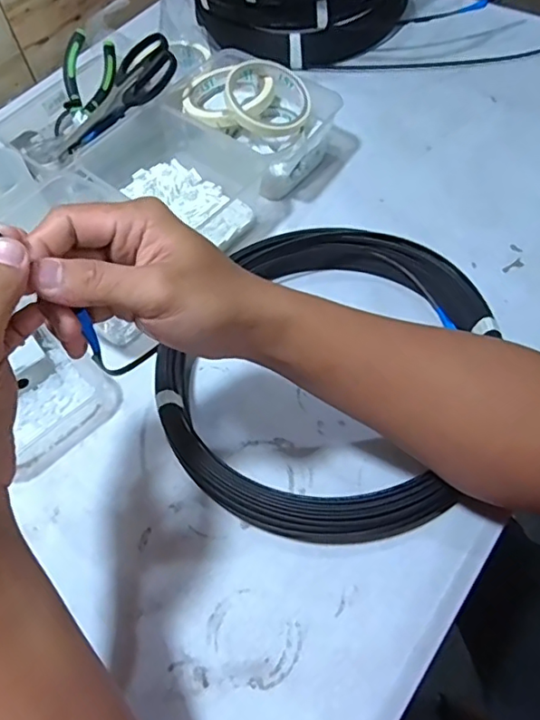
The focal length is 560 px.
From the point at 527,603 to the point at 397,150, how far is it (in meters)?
0.56

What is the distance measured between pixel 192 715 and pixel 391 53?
28.96 inches

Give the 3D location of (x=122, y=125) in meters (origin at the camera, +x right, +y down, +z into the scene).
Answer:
(-0.160, -0.254, 0.605)

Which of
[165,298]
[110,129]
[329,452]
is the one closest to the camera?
[165,298]

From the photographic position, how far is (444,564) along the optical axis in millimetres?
392

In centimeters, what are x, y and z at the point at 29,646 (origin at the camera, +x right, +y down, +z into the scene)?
(-10.5, 12.5, 24.3)

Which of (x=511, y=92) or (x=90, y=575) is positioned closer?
(x=90, y=575)

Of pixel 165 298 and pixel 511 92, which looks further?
pixel 511 92

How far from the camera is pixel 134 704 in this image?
0.37 meters

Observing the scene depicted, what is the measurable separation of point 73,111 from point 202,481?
1.500 ft

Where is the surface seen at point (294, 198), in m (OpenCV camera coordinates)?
(0.026, -0.177, 0.612)

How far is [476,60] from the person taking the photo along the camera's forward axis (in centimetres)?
68.8

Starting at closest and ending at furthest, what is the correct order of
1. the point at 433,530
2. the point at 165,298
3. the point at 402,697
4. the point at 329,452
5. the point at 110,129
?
the point at 165,298, the point at 402,697, the point at 433,530, the point at 329,452, the point at 110,129

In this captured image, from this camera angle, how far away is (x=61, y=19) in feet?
2.83

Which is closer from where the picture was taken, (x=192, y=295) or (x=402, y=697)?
(x=192, y=295)

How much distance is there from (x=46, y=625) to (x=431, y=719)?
431 millimetres

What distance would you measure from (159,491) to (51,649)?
197 mm

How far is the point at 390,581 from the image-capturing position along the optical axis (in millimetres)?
390

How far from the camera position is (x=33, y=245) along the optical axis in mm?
266

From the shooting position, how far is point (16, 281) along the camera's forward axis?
0.805 ft

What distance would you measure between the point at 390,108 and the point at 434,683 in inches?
24.83

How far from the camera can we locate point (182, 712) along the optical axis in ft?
1.19

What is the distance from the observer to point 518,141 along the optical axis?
62.3cm
